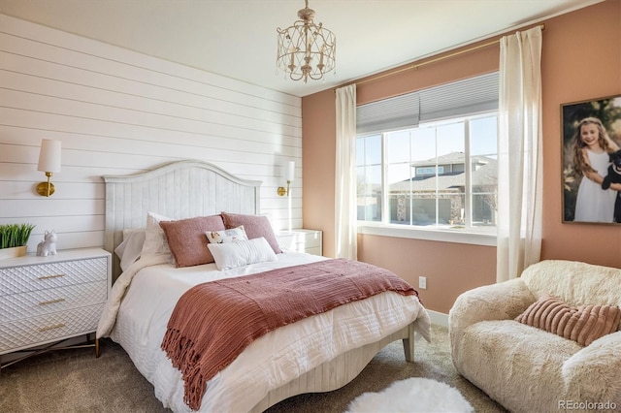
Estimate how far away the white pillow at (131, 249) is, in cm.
277.5
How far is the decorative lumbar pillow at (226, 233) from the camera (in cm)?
278.9
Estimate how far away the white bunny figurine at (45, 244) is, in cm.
243.8
